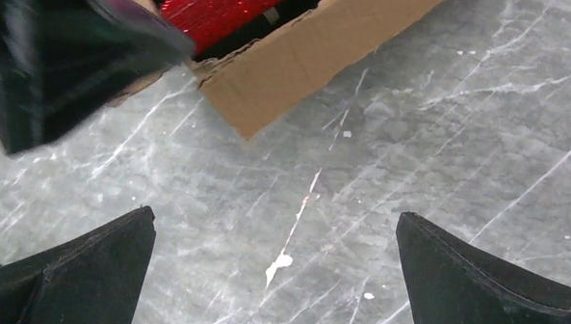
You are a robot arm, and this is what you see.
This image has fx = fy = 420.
[request] Depth-wise, which is further back, pixel x=18, y=177 or pixel x=502, y=107? Answer in a sentence.
[reply] That's pixel x=18, y=177.
[request] Say whether pixel x=471, y=12 sits closer to the lens than pixel x=203, y=11 does. (Y/N)
[reply] N.
[request] is pixel x=431, y=299 nearer to camera compared to pixel x=507, y=75
(Y/N)
[reply] Y.
[request] i need the depth for pixel x=358, y=49
(Unit: metres) Tell me briefly.
[reply] About 0.293 m.
[request] Taking depth into account, what's the distance between pixel x=203, y=11 and pixel x=18, y=177 (metres)? Tell me briefly.
[reply] ~0.286 m
